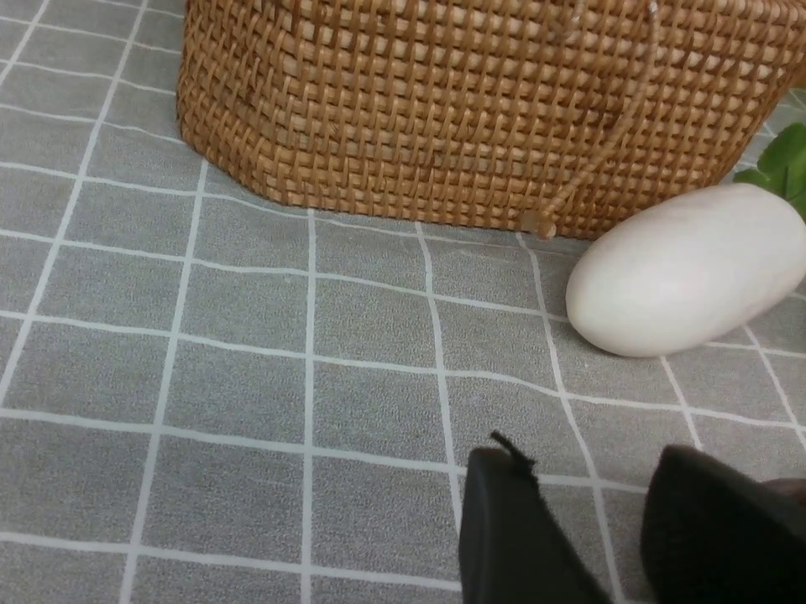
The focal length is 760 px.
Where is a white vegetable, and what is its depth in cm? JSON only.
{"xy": [695, 265], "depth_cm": 27.8}
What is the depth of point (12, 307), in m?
0.259
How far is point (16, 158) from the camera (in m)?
0.313
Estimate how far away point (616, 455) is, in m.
0.267
